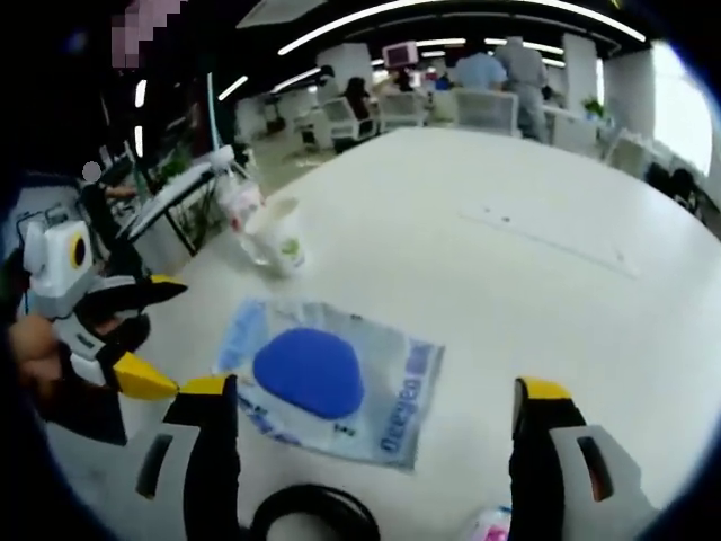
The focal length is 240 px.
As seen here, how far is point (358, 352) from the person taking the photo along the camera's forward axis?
0.195 metres

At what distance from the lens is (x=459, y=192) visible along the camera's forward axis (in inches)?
14.76

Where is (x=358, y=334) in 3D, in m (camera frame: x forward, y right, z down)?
(0.207, -0.011, 0.052)

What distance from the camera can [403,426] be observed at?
5.39 inches

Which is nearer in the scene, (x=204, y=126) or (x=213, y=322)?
(x=213, y=322)

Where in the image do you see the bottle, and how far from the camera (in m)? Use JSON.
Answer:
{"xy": [237, 204], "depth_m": 0.256}

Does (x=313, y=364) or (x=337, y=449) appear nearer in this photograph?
(x=337, y=449)

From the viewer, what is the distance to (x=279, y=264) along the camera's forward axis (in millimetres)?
274

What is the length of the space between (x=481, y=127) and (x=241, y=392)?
1828 mm

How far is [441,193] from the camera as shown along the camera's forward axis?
0.381 metres

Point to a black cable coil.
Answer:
(318, 512)

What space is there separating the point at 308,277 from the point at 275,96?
18.675ft

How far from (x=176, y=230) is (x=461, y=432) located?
5.518 feet

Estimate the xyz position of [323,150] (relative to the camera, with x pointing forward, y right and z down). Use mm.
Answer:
(3600, -797, -2110)

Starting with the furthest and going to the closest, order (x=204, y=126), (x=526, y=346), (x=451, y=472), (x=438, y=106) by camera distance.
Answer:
(x=438, y=106) → (x=204, y=126) → (x=526, y=346) → (x=451, y=472)

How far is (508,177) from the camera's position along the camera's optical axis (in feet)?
1.301

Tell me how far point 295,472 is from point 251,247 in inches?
10.84

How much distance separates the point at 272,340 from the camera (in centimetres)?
21.6

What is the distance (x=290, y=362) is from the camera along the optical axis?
7.70 inches
